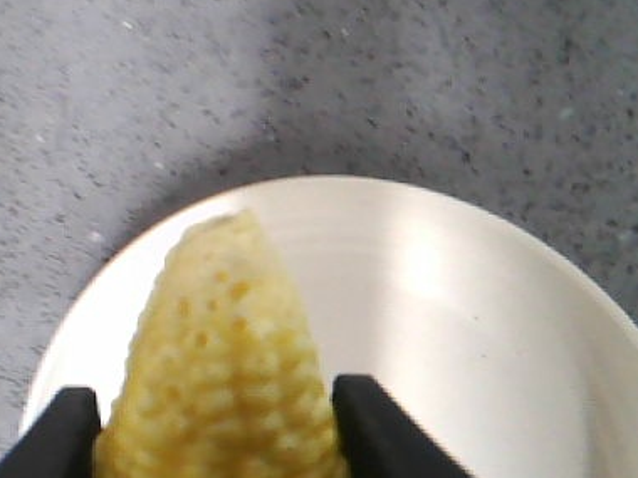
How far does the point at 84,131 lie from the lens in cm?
26.9

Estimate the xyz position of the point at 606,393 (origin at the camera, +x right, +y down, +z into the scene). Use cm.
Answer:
(7.1, 3.8, 21.8)

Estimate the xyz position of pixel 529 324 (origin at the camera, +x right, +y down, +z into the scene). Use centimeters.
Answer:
(5.3, 2.2, 22.2)

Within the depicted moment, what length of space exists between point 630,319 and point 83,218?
0.541ft

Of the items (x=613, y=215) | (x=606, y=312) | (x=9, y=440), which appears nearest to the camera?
(x=606, y=312)

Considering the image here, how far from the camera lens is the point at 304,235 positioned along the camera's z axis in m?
0.231

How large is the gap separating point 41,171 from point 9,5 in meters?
0.060

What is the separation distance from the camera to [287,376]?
0.100 metres

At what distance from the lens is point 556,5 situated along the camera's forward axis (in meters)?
0.239

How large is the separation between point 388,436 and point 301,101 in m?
0.167

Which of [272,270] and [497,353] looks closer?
[272,270]

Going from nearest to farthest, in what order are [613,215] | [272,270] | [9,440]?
[272,270]
[613,215]
[9,440]

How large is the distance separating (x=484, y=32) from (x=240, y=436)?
176 millimetres

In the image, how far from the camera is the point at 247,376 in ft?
0.322

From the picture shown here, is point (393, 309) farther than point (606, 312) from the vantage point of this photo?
Yes

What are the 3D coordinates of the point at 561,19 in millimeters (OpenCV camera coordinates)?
(66, -61, 238)

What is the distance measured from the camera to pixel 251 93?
0.257 meters

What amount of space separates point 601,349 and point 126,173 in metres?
0.148

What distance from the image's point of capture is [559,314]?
0.217 m

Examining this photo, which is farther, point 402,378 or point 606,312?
point 402,378

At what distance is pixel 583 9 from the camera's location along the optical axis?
237 millimetres

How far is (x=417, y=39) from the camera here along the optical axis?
246 mm

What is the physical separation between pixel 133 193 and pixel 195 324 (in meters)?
0.172
